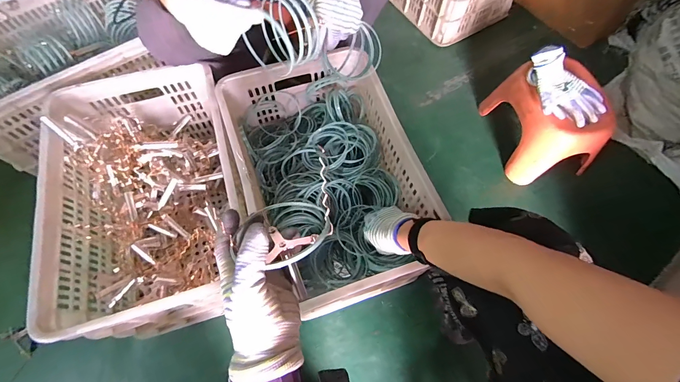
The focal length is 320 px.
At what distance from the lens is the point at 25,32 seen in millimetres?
888

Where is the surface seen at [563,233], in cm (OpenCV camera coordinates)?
(27.4, 5.2, 39.6)

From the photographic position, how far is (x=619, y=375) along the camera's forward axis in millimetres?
236

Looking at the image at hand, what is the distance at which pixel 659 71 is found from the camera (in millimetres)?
831

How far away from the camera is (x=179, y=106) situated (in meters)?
0.844

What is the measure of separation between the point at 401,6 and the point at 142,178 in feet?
3.592

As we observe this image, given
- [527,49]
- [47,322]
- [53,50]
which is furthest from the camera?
[527,49]

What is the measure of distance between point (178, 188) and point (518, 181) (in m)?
0.910

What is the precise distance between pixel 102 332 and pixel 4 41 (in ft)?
2.821

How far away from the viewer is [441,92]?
3.533 feet

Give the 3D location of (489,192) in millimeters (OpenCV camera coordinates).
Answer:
(418, 3, 907)

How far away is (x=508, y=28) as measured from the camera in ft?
3.749

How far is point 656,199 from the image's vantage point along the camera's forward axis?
82.0 centimetres

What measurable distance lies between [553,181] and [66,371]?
4.310 feet

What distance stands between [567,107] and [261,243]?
80.2 centimetres

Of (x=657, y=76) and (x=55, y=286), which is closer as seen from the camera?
(x=55, y=286)

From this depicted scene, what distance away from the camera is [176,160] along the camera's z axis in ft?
2.711

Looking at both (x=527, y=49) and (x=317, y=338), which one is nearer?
(x=317, y=338)

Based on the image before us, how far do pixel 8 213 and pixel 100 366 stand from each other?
0.660m

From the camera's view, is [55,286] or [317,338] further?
[317,338]

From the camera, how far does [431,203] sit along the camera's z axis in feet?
2.018

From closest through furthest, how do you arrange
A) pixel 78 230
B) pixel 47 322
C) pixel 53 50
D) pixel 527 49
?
pixel 47 322
pixel 78 230
pixel 53 50
pixel 527 49

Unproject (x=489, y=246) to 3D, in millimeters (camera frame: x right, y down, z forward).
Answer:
(163, 60, 351)
